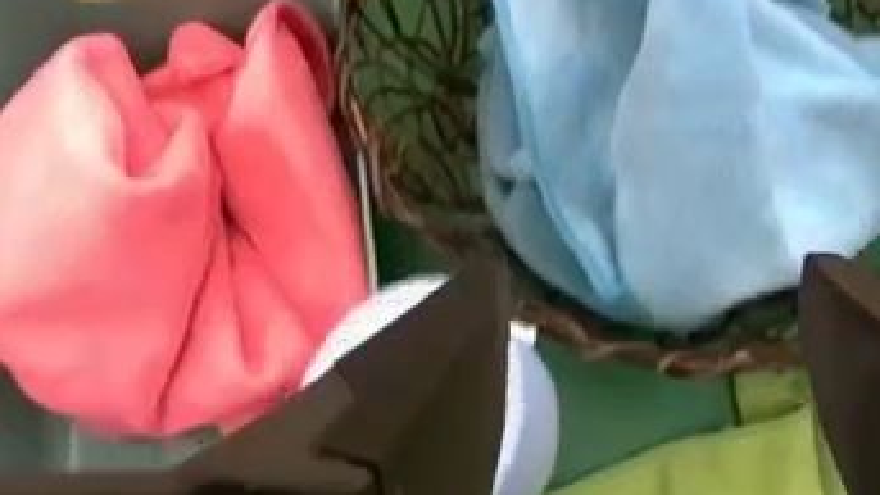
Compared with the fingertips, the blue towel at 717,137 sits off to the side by 0.035 m right.
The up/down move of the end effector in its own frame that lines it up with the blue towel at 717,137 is 0.025 m down.
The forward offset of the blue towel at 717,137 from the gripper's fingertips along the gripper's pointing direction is 0.150 m.
